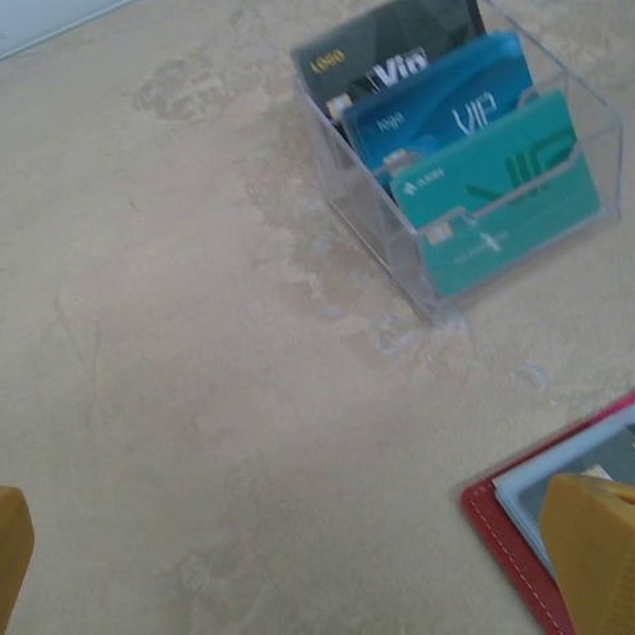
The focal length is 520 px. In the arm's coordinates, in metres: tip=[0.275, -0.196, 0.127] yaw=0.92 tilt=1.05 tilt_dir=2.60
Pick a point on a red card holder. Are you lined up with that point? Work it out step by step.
Red card holder: at (491, 523)
Where the gripper would land, going straight down: (337, 578)
Error right in the image ≈ 0.056 m
Error up in the image ≈ 0.016 m
Image right, in the arm's axes = (cos(yaw), sin(yaw)) = (cos(0.92), sin(0.92)) = (0.606, 0.796)
Image up, in the arm's axes = (-sin(yaw), cos(yaw)) = (-0.796, 0.606)
Move = error right × image right + error up × image up = 0.056 × (0.606, 0.796) + 0.016 × (-0.796, 0.606) = (0.021, 0.054) m
Goal = tip + move = (0.275, -0.196) + (0.021, 0.054) = (0.296, -0.142) m
Length of the move = √(0.021² + 0.054²) = 0.058 m
Lined up (within 0.02 m)? 0.058 ≥ 0.02, so no
